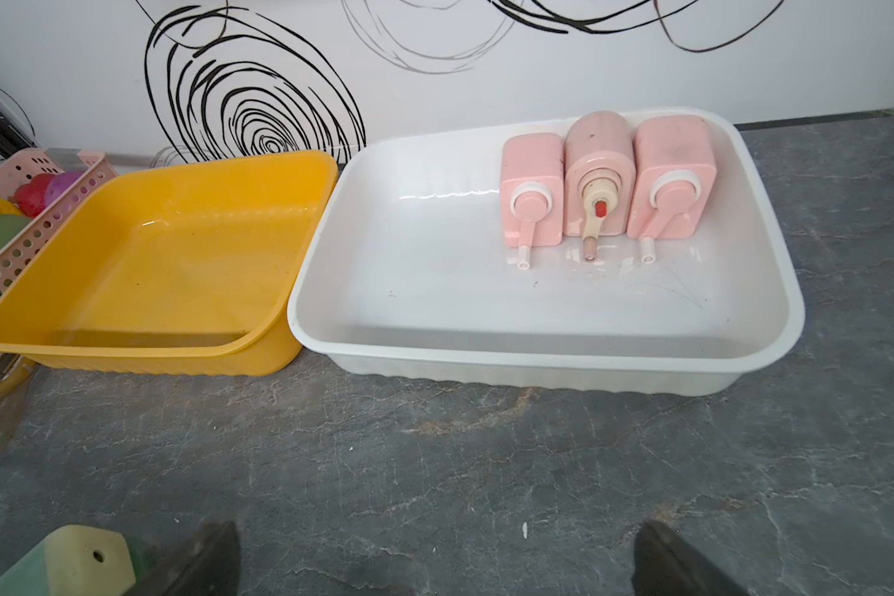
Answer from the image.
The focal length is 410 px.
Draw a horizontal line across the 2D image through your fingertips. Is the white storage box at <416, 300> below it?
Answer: Nope.
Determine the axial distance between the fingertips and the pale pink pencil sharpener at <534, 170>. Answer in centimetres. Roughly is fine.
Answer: Approx. 29 centimetres.
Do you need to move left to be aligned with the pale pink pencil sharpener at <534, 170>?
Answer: Nope.
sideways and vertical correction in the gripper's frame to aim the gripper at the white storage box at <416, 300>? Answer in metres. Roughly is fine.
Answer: Left by 0.02 metres, then down by 0.08 metres.
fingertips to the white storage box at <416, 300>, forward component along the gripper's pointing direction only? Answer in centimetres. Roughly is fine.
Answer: Approx. 29 centimetres.
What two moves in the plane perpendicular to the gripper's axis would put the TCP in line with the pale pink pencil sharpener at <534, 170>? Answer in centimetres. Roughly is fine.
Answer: Right by 8 centimetres, then up by 3 centimetres.
